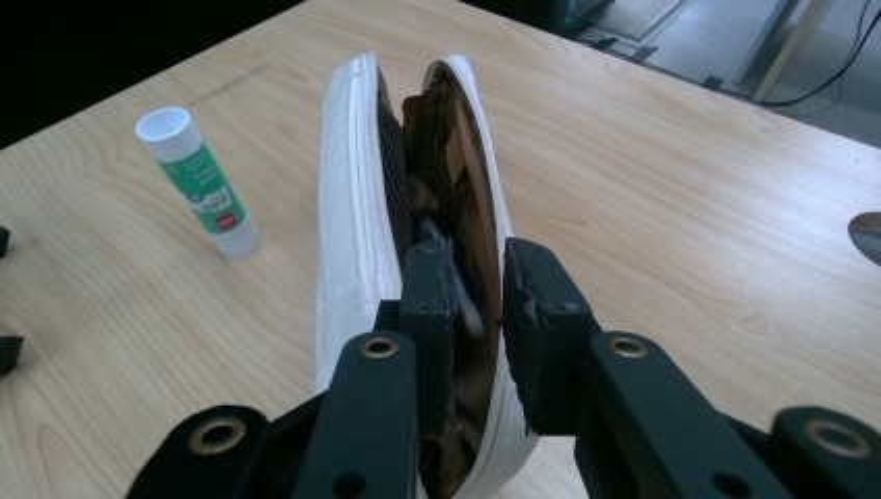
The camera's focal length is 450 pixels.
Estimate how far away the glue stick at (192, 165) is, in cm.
25.1
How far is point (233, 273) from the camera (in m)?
0.28
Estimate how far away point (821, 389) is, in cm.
21.6
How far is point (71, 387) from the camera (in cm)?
23.8
